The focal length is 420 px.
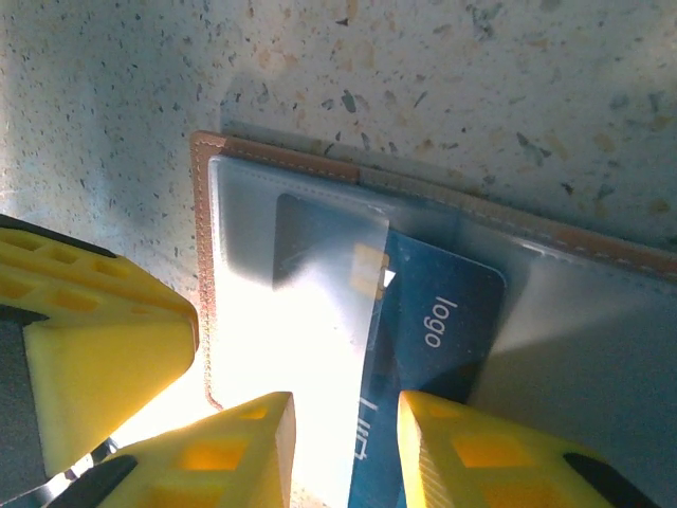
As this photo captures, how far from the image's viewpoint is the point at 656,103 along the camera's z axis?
2.39 inches

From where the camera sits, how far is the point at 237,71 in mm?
110

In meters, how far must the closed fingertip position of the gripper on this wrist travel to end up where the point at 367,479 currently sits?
0.034

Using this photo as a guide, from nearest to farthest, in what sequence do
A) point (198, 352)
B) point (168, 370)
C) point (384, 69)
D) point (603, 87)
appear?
point (603, 87), point (384, 69), point (168, 370), point (198, 352)

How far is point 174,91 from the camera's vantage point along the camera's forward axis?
0.422 ft

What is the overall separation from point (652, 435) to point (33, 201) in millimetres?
293

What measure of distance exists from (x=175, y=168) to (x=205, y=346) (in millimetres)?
67

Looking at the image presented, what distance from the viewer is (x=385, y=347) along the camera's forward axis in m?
0.098

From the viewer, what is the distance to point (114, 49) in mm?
141

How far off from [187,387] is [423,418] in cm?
14.4

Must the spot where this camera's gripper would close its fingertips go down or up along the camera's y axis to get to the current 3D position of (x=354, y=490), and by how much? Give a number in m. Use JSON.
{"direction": "down", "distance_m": 0.032}

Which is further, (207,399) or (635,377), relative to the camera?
(207,399)

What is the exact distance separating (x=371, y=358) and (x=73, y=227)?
18.8 centimetres

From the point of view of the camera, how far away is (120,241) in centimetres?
18.4

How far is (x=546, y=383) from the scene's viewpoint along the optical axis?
0.260 feet

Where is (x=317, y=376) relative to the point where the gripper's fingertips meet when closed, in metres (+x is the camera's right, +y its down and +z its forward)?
(-0.008, -0.001, 0.025)

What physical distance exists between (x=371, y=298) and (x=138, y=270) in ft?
0.245

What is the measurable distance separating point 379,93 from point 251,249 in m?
0.058

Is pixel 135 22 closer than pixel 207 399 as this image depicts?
Yes

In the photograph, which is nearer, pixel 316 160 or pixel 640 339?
pixel 640 339

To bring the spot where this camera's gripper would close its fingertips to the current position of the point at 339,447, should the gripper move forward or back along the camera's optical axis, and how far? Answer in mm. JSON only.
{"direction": "forward", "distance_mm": 26}

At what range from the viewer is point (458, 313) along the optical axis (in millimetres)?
84

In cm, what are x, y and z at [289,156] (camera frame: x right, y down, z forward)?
(-1.3, -2.6, 10.6)

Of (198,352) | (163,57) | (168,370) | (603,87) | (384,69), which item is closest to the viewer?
(603,87)

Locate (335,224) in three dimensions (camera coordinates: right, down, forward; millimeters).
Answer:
(-1, -8, 98)

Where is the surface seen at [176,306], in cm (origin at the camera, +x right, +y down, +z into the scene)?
(-4.5, 1.3, 11.3)

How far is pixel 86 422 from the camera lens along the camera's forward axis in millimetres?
88
